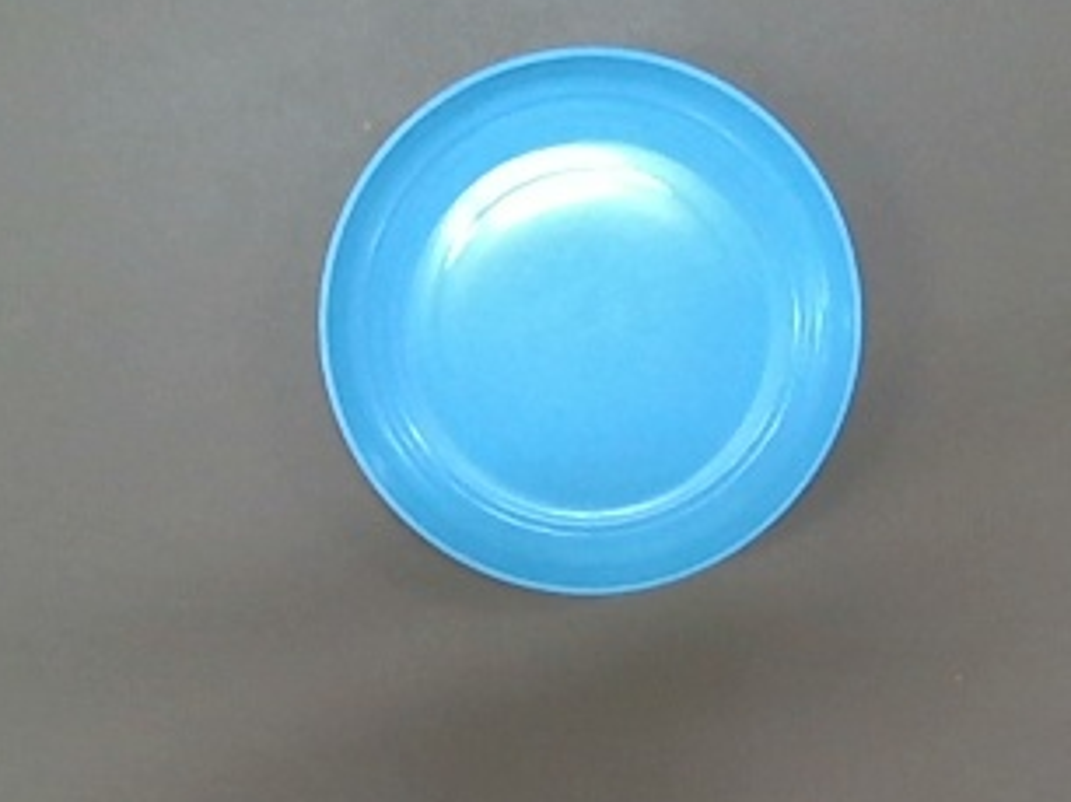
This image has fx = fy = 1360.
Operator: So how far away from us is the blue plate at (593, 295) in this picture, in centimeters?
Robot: 50.9 centimeters
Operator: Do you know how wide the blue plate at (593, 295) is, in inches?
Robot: 7.8 inches
